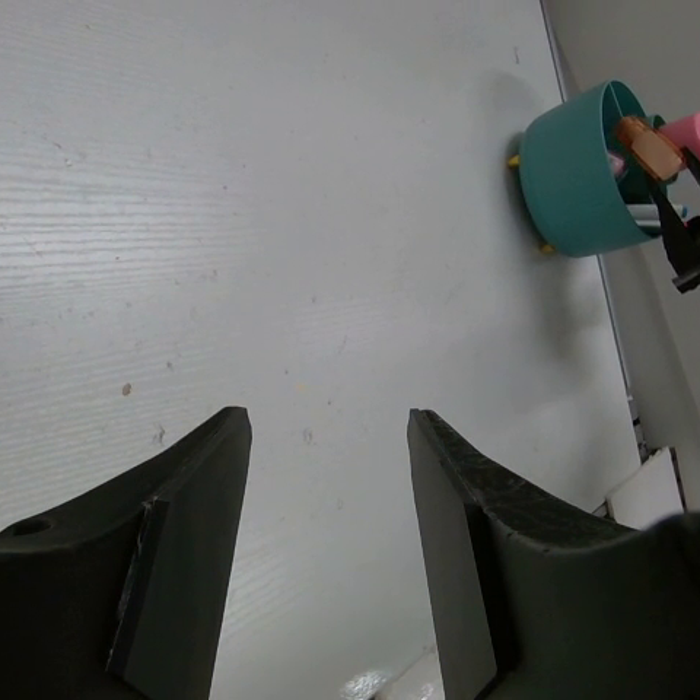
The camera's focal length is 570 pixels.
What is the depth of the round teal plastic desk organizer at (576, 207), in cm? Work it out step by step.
Physical size ≈ 13.8 cm
Edge pixels: (580, 95), (587, 254)
Size in pixels = √((587 - 580)² + (254 - 95)²) = 159 px
Distance from the camera = focal length · physical size / size in pixels = 570 · 13.8 / 159 = 49.5 cm
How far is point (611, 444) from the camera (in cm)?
61.0
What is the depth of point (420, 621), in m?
0.371
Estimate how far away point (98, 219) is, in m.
0.264
